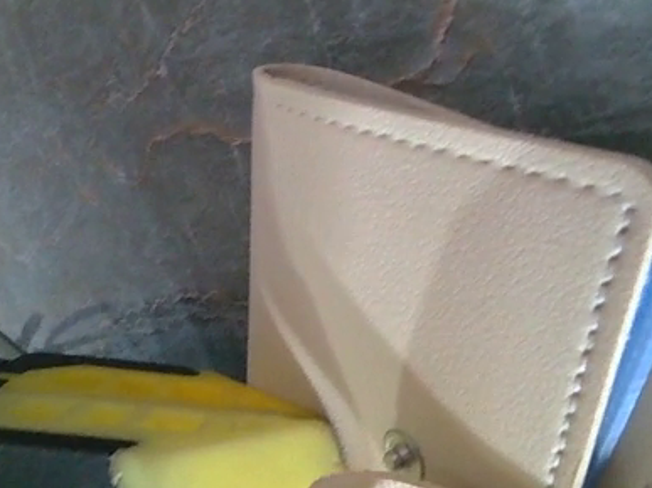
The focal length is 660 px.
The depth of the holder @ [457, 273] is 8 cm.
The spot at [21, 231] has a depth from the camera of 26 cm.
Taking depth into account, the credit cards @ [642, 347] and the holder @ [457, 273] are 2 cm apart.
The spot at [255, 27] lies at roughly 13 cm from the camera.
